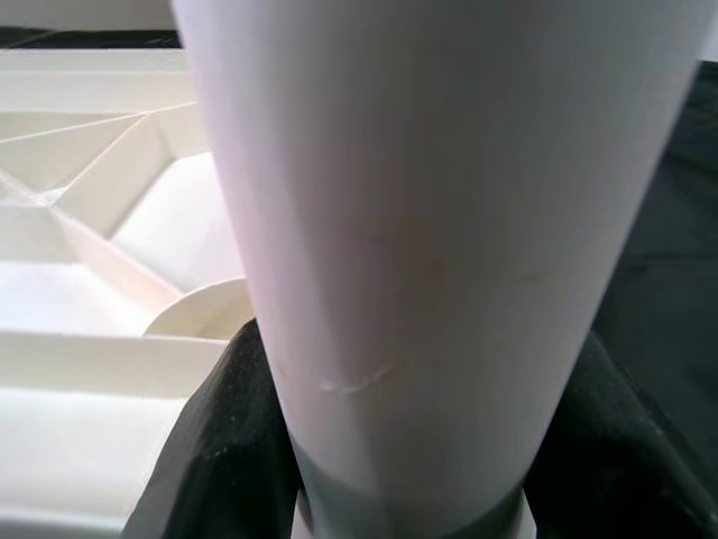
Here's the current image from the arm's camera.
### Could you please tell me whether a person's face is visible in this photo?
No, there is no person's face visible in this photo.

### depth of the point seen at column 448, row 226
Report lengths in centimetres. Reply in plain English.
I'd estimate 4.6 cm.

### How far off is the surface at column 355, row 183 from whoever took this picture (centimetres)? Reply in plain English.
It's about 4.5 cm away.

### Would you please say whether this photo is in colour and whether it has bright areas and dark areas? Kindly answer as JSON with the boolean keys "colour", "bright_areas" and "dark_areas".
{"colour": true, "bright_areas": true, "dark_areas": true}

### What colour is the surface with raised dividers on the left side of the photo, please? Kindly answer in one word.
White

